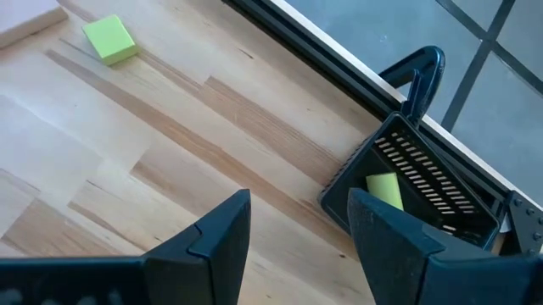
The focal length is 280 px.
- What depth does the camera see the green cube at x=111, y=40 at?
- Depth: 22.8 centimetres.
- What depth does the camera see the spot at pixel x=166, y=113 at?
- Depth: 24.6 centimetres.
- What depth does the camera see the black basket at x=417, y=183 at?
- Depth: 28.7 centimetres.
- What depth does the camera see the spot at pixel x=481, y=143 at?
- Depth: 139.8 centimetres.
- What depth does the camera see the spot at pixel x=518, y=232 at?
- Depth: 30.4 centimetres.
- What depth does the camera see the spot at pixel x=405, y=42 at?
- Depth: 137.0 centimetres.
